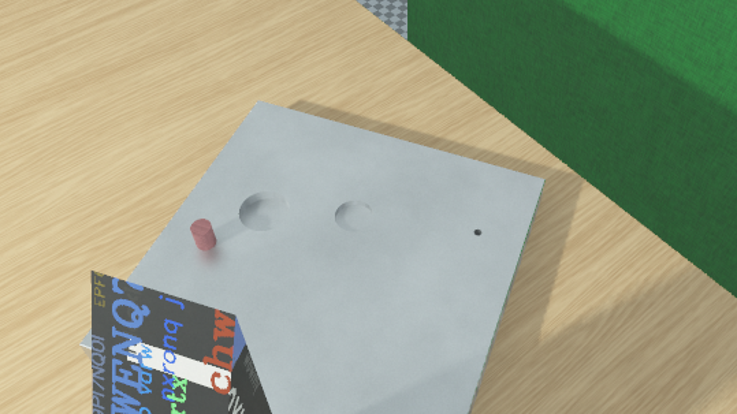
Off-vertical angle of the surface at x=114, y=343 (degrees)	29
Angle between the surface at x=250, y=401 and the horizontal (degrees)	90
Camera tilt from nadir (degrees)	38
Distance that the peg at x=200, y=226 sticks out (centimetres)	1.4
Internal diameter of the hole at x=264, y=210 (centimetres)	2.9
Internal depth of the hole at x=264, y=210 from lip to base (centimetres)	0.7
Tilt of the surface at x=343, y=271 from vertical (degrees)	90
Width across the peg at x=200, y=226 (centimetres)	1.1
